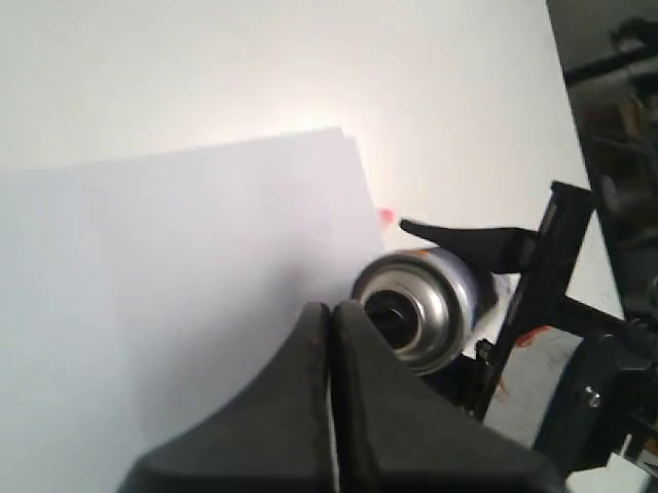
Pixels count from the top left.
### Looking at this frame, how far are the fingertips from the paper at (158, 274)? Roughly is fine. Write numbers in words.
One hundred seventy-one millimetres

